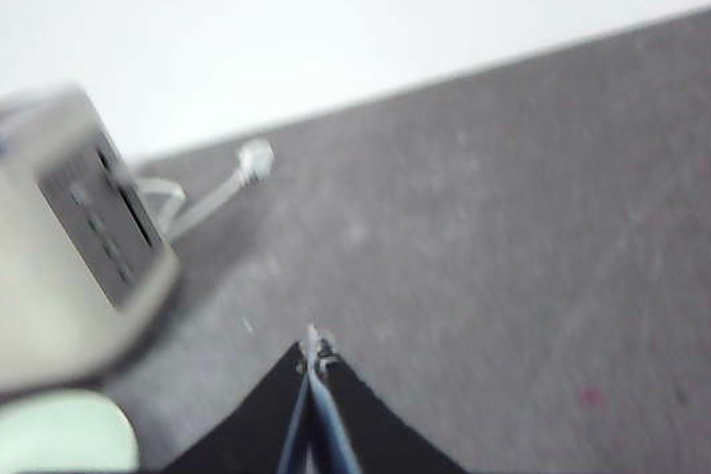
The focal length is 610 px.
gripper lateral delta to the toaster at (6,256) (mm) ... left by 190
the toaster at (6,256) distance along gripper axis (mm) ... 237
